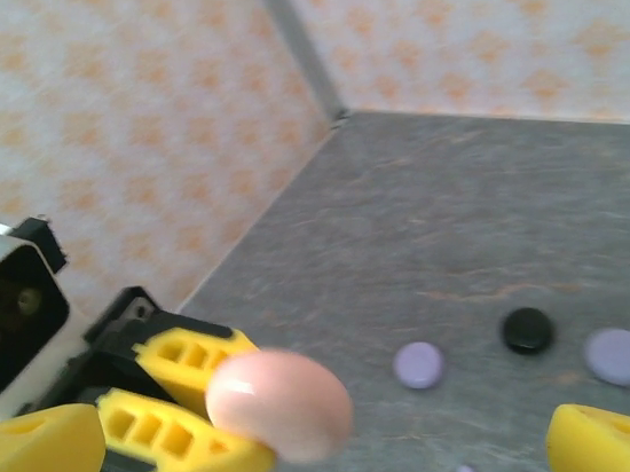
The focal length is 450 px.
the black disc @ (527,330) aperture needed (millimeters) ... 47
